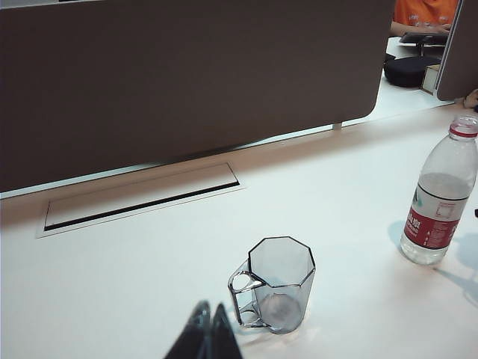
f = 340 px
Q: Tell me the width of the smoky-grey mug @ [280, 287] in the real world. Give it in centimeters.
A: 9.5 centimeters.
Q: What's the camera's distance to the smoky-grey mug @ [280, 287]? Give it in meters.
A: 0.370 meters.
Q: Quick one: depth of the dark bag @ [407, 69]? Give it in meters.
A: 1.088 meters.
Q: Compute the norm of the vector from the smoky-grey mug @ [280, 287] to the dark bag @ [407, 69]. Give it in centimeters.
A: 98.3 centimeters.
